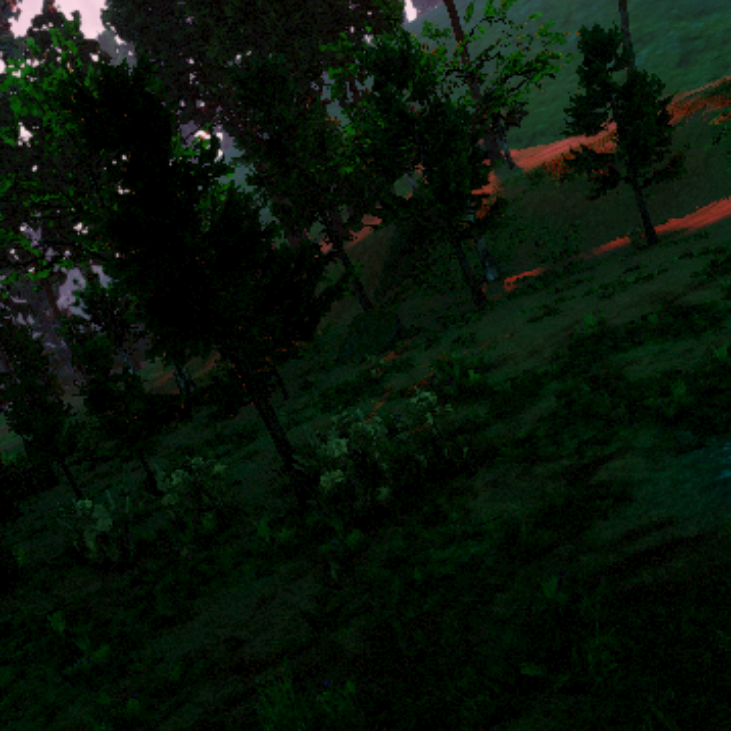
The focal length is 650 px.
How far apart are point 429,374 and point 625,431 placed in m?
7.50

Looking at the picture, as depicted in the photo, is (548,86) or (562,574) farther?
(548,86)

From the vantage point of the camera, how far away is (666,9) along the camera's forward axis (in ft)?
194

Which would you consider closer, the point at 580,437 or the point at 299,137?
the point at 580,437

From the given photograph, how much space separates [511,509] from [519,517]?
1.16 feet

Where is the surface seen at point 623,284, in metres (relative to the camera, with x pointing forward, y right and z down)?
(15.34, 5.91, -1.74)

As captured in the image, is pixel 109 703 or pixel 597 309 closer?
pixel 109 703

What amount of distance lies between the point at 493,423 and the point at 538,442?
5.30ft

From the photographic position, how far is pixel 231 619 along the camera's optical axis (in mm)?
6214

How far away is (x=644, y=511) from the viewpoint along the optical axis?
5.01 metres

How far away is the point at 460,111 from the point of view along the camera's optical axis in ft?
72.9

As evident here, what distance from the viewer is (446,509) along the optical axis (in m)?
6.73

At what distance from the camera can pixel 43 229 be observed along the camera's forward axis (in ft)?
186

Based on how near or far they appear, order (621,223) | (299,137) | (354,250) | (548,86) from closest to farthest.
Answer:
(621,223)
(299,137)
(354,250)
(548,86)

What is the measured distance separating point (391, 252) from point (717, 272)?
27.0m

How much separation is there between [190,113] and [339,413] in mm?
56568

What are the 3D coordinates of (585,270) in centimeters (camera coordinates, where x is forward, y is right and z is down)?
(2032, 664, -274)

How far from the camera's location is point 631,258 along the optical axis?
18763 millimetres

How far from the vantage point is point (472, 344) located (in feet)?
53.6

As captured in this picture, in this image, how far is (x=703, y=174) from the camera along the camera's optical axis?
2542cm

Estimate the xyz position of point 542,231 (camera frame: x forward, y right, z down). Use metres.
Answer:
(29.13, 7.64, -5.59)

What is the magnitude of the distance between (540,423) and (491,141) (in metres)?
44.8

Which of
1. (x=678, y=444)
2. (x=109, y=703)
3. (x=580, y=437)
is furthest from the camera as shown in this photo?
(x=580, y=437)
